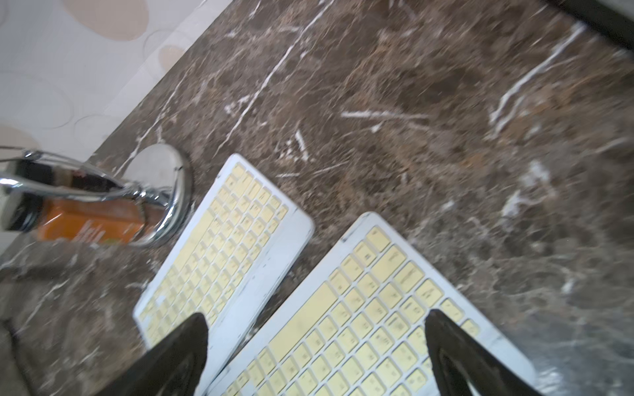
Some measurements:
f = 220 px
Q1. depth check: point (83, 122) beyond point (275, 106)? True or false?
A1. true

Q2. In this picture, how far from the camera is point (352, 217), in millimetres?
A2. 210 millimeters

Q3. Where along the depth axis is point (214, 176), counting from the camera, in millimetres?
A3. 296 millimeters

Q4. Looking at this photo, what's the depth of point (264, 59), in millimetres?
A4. 304 millimeters

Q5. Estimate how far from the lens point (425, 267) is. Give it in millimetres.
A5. 177 millimeters

